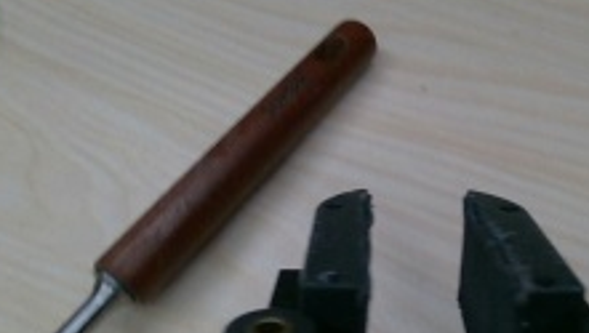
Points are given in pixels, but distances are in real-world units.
For the log: distance between the spot at (134, 33) and the spot at (579, 46)? Tell me briefly.
Answer:
Best guess: 177 mm.
For this image, determine the depth of the spot at (529, 102). Answer in a sentence.
Answer:
The camera is 202 mm from the spot at (529, 102).
Find the real distance, not the image one, between the spot at (571, 27) and the spot at (387, 254). Tell me briefly.
Answer:
~129 mm
Distance of the spot at (134, 33) from camera < 400 mm?
Answer:
yes
The spot at (379, 33) — depth? Tell me briefly.
Answer:
Approximately 233 mm.
What distance separates the spot at (579, 46) from the camera? Answer in a sentence.
Answer:
That's 217 mm.
